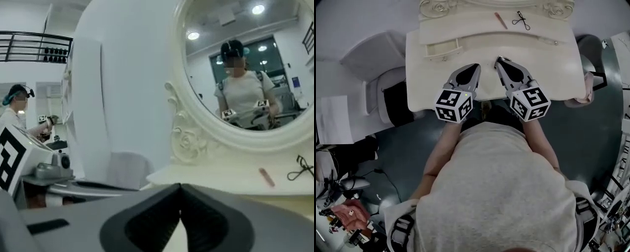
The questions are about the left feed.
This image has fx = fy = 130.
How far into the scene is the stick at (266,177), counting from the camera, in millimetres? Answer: 215 millimetres
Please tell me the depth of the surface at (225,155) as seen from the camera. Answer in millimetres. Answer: 341 millimetres
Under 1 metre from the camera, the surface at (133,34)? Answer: yep
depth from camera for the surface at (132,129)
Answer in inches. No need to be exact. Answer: 29 inches
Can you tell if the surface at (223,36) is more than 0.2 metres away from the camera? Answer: yep
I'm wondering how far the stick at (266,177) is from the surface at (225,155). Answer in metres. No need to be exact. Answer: 0.14 metres
